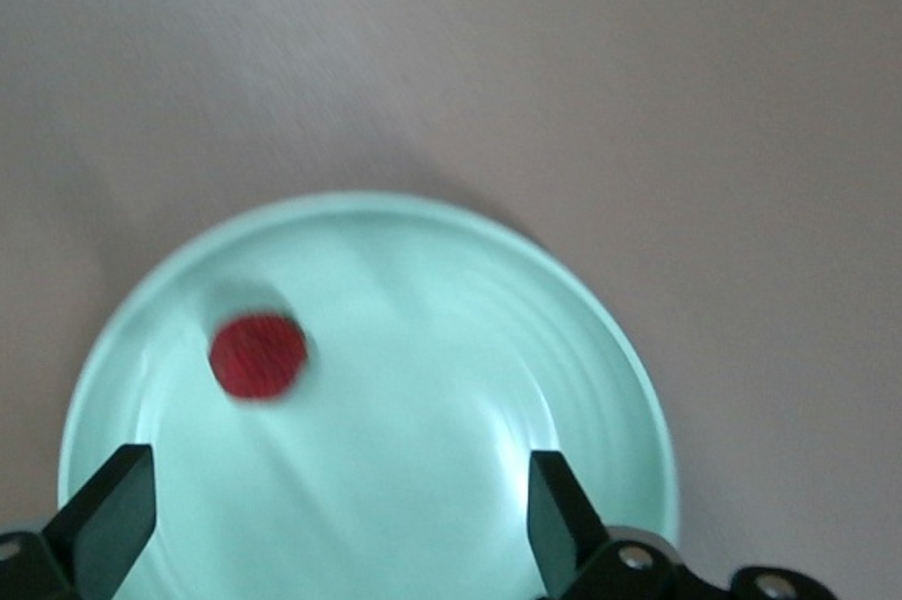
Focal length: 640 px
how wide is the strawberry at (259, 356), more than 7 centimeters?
No.

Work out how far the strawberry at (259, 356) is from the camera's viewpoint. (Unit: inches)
Approximately 7.9 inches.

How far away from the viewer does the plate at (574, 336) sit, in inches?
The depth is 8.3 inches.

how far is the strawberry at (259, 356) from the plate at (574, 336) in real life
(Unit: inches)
It comes to 4.0 inches.

